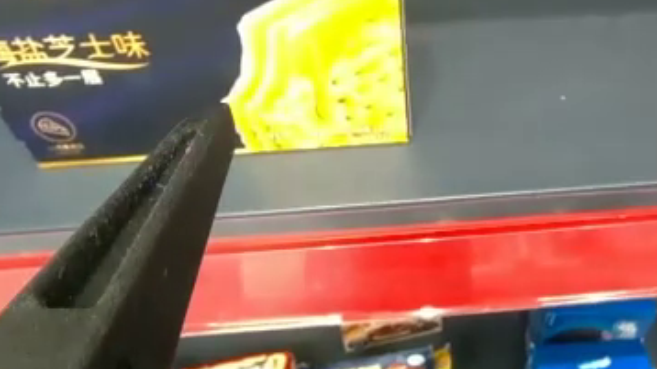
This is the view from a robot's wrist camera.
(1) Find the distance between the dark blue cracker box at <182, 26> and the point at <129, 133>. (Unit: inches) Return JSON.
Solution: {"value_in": 2.2}
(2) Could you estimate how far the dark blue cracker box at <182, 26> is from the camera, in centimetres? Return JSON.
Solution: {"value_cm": 21.1}
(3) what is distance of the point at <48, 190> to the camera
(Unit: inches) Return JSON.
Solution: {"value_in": 10.0}
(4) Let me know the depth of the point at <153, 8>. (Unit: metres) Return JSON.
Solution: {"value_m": 0.207}
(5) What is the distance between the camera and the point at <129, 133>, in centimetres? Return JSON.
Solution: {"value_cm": 24.6}
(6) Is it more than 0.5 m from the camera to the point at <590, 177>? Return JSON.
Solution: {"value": false}
